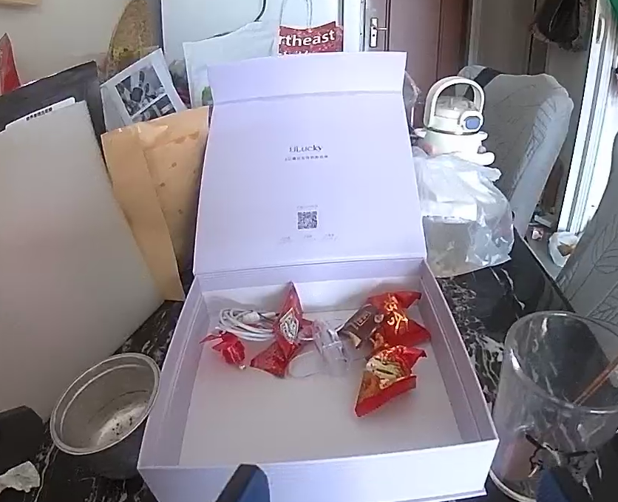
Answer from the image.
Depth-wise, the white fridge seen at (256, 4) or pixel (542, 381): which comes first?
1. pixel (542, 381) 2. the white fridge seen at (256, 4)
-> 1
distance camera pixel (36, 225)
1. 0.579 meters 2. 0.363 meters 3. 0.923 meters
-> 2
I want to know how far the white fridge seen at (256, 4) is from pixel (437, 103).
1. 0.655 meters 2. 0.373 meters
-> 1
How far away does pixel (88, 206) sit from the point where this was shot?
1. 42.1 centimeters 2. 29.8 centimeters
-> 1
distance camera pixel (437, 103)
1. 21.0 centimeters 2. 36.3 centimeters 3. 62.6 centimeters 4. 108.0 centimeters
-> 3
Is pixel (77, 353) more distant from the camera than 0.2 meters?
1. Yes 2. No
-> 1
